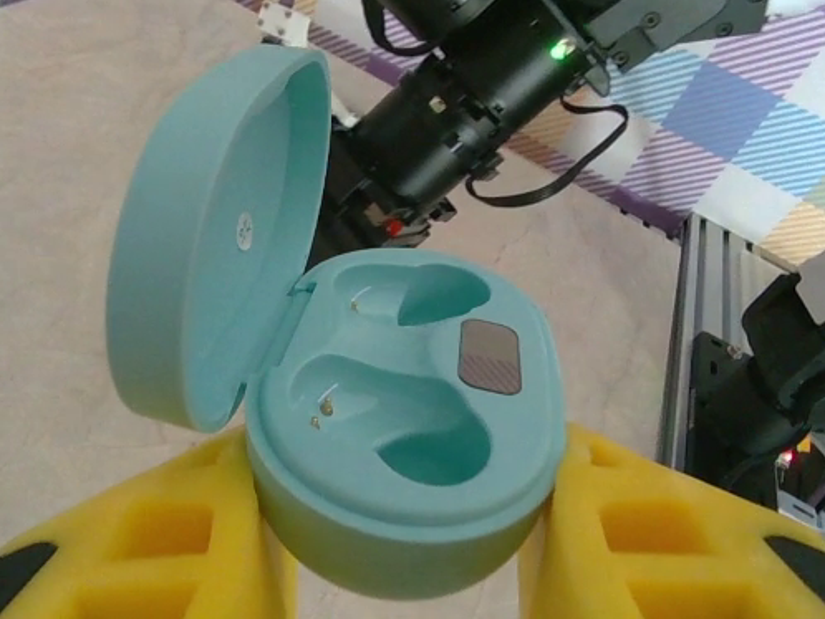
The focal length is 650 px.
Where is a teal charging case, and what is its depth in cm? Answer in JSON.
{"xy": [395, 371], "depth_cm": 8.3}
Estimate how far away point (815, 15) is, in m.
0.626
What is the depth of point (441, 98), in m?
0.295
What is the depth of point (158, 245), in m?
0.065
